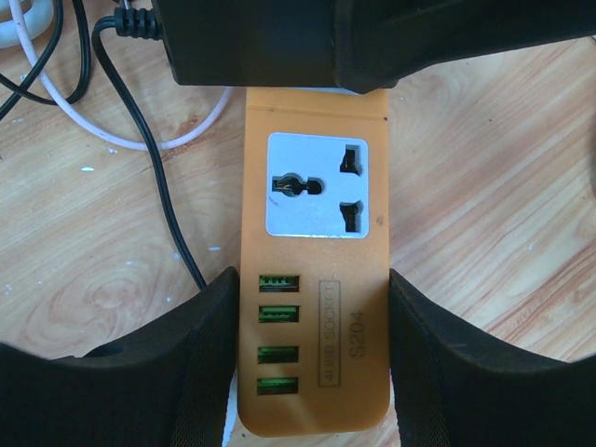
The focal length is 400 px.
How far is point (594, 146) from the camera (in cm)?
19.4
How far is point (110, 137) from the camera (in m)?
0.15
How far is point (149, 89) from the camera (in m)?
0.15
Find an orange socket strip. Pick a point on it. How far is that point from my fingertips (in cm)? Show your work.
Where the fingertips would meet: pixel (315, 277), depth ≈ 14.9 cm
Orange socket strip: pixel (314, 340), depth ≈ 12.5 cm
Ahead = object depth − fingertip depth = 12.5 − 14.9 = -2.4 cm
Right of the fingertips ≈ 0.0 cm
Down from the fingertips ≈ 1.6 cm
Straight-line distance = √(ahead² + right² + down²) = √((-2.4)² + 0.0² + 1.6²) = 2.9 cm
